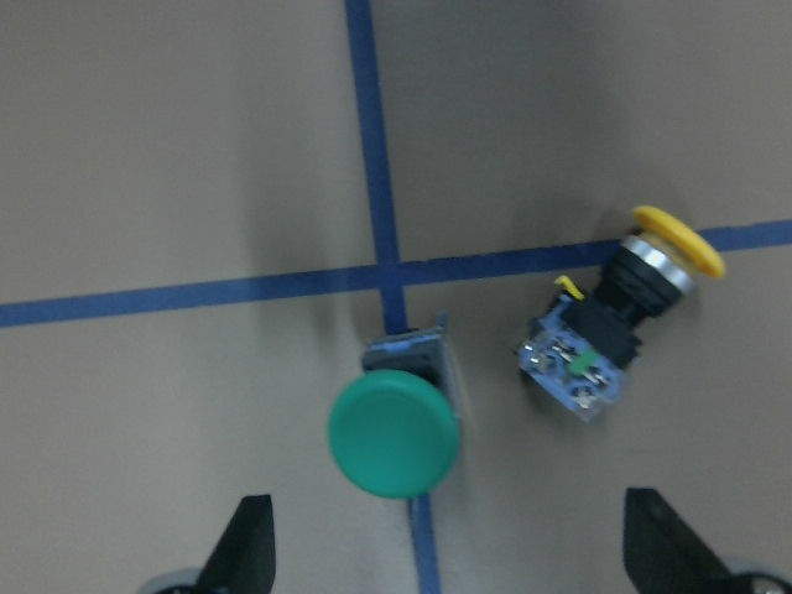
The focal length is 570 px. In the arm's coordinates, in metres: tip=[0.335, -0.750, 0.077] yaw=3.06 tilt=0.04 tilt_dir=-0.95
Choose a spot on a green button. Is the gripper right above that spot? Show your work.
Green button: at (394, 432)
Where the gripper would land: (442, 494)
Error right in the image ≈ -0.014 m
Error up in the image ≈ 0.019 m
Image right, in the arm's axes = (cos(yaw), sin(yaw)) = (cos(3.06), sin(3.06)) = (-0.997, 0.082)
Image up, in the arm's axes = (-sin(yaw), cos(yaw)) = (-0.082, -0.997)
Move = error right × image right + error up × image up = -0.014 × (-0.997, 0.082) + 0.019 × (-0.082, -0.997) = (0.012, -0.020) m
Goal = tip + move = (0.335, -0.750) + (0.012, -0.020) = (0.347, -0.770) m
Distance to move = √(0.012² + (-0.020)²) = 0.023 m
Lined up (within 0.02 m)? 0.023 ≥ 0.02, so no
